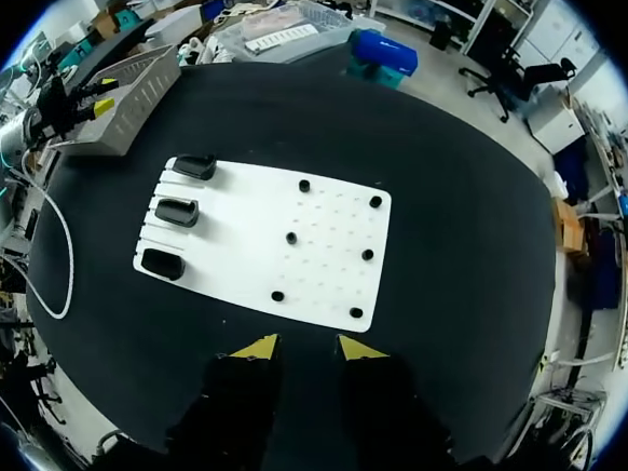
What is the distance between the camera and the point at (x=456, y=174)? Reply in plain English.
The distance between the lens and the point at (x=456, y=174) is 0.276 m.
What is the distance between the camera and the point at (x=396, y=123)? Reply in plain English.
The distance between the lens and the point at (x=396, y=123) is 0.293 m.
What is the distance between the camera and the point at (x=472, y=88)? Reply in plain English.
The distance between the lens and the point at (x=472, y=88) is 1.431 m.
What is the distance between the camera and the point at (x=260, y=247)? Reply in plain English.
The distance between the lens and the point at (x=260, y=247) is 0.234 m.
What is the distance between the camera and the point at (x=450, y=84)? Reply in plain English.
The distance between the lens and the point at (x=450, y=84) is 1.408 m.
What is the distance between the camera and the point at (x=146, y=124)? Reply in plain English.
The distance between the lens and the point at (x=146, y=124) is 0.292 m.
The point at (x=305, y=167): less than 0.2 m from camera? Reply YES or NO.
NO
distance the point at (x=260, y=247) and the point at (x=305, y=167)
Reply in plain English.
The straight-line distance between the point at (x=260, y=247) and the point at (x=305, y=167) is 0.111 m.
